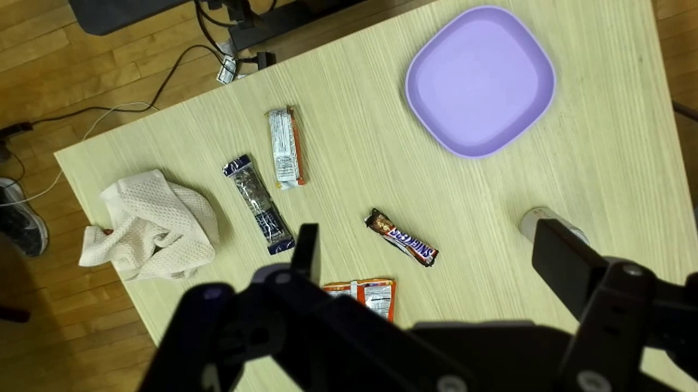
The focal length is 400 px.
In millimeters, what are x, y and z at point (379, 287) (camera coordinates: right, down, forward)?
(45, 148, 646)

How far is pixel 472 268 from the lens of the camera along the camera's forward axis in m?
0.650

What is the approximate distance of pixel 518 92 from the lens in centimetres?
57.6

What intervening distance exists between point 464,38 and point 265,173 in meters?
0.356

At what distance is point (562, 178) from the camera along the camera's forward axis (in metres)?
0.605

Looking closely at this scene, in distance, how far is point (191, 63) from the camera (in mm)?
1302

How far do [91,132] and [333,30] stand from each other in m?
0.906

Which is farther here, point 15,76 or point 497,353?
point 15,76

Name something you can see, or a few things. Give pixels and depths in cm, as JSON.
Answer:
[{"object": "navy-ended snack bar", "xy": [259, 204], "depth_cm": 62.4}, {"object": "desk", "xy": [354, 135], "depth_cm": 60.9}, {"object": "white-labelled snack bar", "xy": [284, 146], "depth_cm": 59.2}, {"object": "cream waffle-weave towel", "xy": [164, 222], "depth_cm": 59.9}, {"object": "orange-and-white candy packet", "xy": [379, 296], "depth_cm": 64.2}, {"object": "purple plate", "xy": [482, 81], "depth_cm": 57.6}]

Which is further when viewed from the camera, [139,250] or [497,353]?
[139,250]

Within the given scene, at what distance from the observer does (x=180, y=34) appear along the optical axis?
50.14 inches

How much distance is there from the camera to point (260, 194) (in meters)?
0.625

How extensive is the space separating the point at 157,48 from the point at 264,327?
4.652 feet

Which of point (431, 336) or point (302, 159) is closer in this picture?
point (431, 336)

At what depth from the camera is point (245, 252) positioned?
0.664m

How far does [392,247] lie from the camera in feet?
2.124

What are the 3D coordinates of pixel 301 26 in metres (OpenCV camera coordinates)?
(-0.146, -0.501, 1.175)

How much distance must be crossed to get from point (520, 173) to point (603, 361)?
578 mm
